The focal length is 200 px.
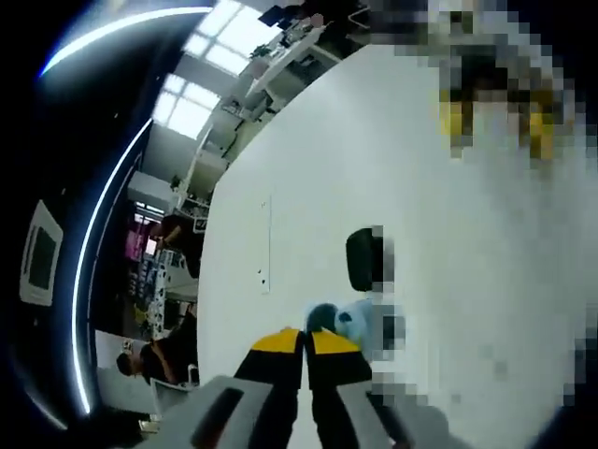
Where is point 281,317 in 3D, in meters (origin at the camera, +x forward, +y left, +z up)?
(0.396, 0.047, -0.171)

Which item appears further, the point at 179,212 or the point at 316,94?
the point at 179,212

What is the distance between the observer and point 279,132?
66.2 cm

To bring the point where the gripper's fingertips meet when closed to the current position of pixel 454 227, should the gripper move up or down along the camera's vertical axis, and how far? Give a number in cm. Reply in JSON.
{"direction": "up", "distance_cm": 6.3}

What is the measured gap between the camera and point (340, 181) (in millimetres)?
380

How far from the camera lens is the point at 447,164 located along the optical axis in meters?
0.226

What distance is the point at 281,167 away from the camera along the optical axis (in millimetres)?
565

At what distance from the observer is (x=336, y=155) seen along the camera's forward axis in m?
0.407

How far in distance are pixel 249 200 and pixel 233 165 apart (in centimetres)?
44.8

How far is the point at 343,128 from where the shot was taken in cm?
41.6

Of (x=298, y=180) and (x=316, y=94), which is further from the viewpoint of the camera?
(x=316, y=94)

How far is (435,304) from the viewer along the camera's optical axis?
0.660ft

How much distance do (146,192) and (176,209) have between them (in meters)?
4.087

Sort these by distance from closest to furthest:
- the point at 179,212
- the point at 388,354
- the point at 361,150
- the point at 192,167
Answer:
the point at 388,354 < the point at 361,150 < the point at 179,212 < the point at 192,167

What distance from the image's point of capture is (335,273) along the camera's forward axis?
0.331m

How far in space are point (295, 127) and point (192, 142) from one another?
5.654 m

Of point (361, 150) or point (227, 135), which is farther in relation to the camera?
point (227, 135)

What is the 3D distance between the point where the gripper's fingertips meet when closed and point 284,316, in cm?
29.4

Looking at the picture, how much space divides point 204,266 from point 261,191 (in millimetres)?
524

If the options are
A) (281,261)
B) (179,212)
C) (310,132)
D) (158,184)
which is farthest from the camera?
(158,184)

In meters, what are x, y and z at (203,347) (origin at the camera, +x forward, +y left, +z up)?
(0.695, 0.447, -0.490)

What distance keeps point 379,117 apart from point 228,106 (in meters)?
4.762

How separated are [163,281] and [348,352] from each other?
3270 mm

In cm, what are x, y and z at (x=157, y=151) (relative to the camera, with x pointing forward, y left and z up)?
(445.2, 456.3, 268.8)

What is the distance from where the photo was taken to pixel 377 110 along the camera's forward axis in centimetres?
35.1

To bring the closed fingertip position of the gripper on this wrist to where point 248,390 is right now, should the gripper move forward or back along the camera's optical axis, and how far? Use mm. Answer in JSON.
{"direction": "back", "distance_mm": 75}

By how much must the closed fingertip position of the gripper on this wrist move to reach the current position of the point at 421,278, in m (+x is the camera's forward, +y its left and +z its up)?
(0.101, -0.160, -0.004)
